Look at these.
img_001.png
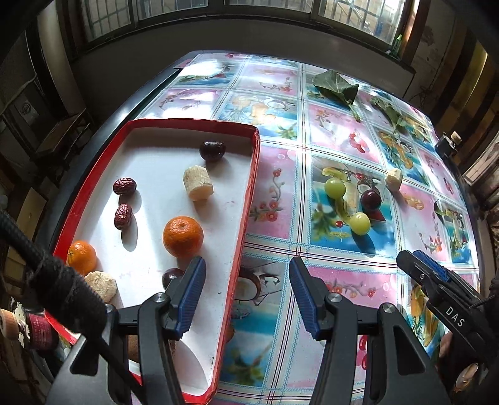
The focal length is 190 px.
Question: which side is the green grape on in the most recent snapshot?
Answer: right

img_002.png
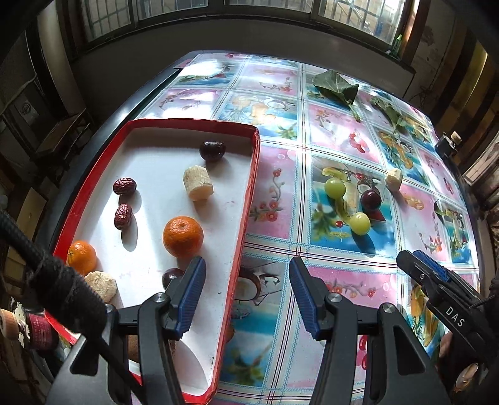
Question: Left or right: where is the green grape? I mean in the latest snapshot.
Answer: right

